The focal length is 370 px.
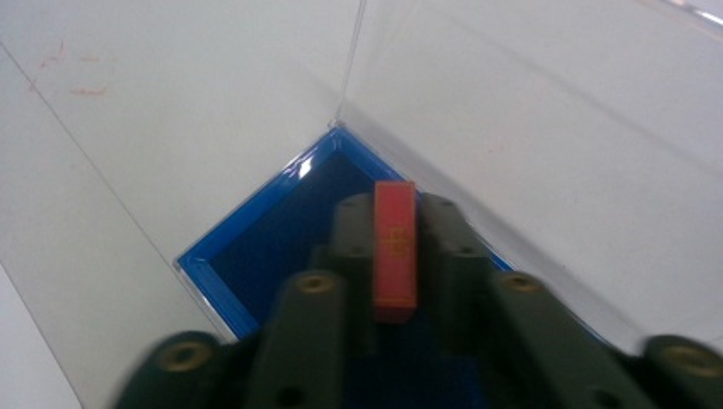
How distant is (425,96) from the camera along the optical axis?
0.179 metres

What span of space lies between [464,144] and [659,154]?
8.3 cm

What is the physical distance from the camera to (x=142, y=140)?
0.178 m

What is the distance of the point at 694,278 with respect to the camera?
13.8 centimetres

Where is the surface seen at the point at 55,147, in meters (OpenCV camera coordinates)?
(-0.149, -0.028, 0.179)

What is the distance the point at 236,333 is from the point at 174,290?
4.1cm

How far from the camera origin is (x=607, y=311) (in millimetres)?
136

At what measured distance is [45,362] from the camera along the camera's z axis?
0.139 metres

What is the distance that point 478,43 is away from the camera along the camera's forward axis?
0.190 metres

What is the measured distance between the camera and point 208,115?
0.182m

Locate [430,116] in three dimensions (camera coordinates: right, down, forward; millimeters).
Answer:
(33, -41, 174)

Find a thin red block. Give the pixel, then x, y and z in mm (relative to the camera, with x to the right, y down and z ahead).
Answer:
[394,251], at (8, 12, 92)

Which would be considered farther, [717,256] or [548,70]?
[548,70]

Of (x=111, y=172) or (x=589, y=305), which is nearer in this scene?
(x=589, y=305)

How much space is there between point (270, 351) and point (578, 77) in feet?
0.625

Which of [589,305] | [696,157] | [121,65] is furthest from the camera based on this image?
[121,65]

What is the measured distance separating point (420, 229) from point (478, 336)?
0.097ft

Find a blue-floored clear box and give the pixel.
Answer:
(256, 230)

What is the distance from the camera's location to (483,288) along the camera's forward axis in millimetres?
71
